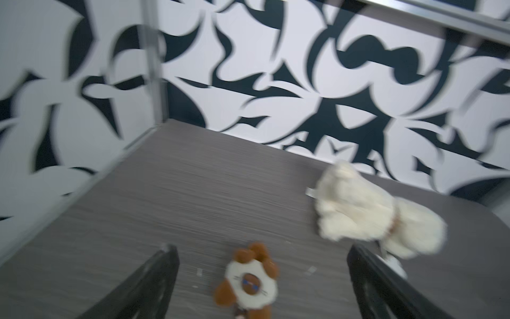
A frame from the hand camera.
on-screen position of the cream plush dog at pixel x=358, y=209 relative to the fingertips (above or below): above
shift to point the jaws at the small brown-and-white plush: left: 1.4 cm, down: 16.8 cm
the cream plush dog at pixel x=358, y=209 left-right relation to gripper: right
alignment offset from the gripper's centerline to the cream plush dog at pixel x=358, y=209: right: 19.1 cm, down: 16.0 cm
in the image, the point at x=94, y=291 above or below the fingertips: below
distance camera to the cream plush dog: 34.5 cm
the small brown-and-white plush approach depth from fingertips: 8.0 cm
